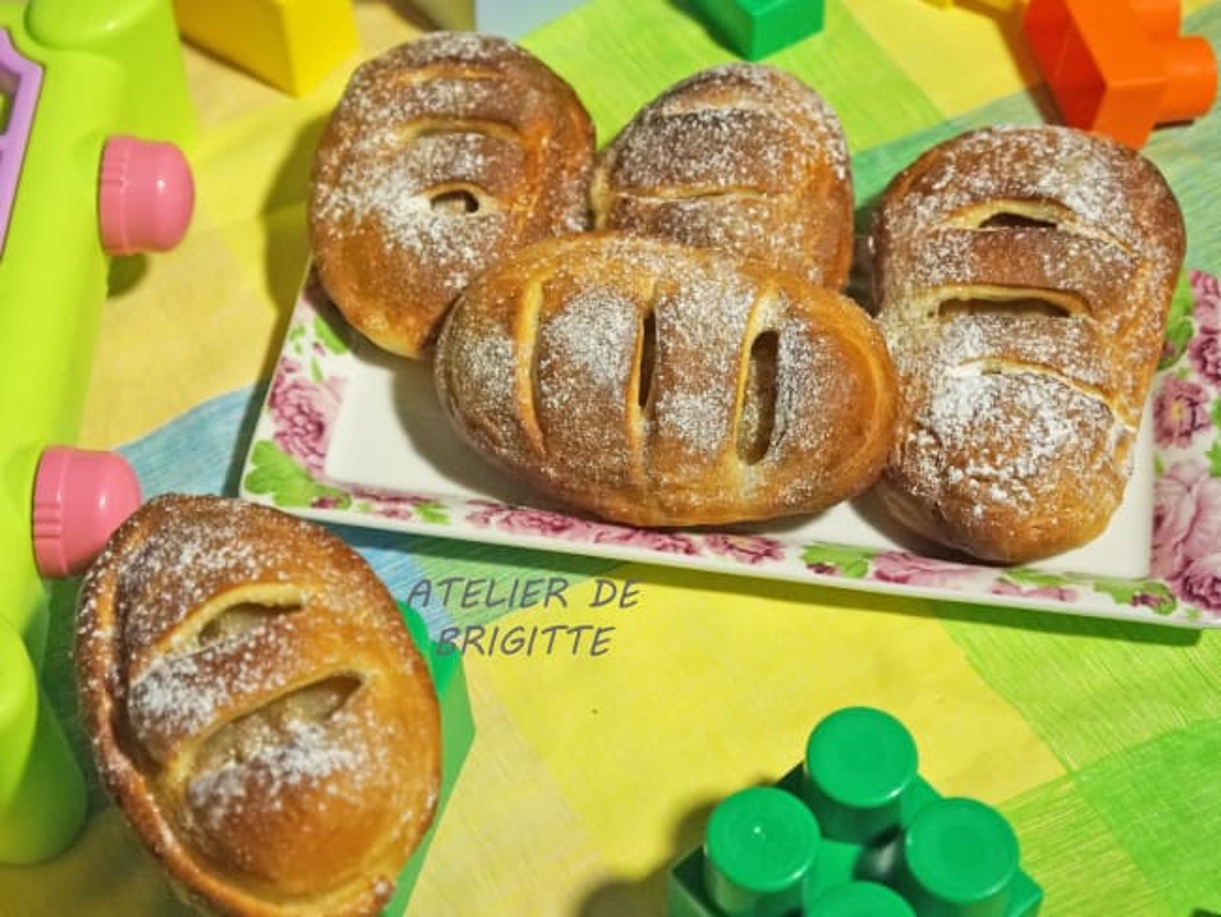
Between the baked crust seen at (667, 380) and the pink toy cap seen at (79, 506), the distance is 14.4 centimeters.
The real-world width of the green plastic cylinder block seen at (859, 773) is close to 2.4 centimeters.
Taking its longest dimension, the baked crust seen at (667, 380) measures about 11.1 centimeters.
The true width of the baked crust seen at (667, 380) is 6.7 centimeters.
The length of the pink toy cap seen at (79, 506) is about 3.3 centimeters.
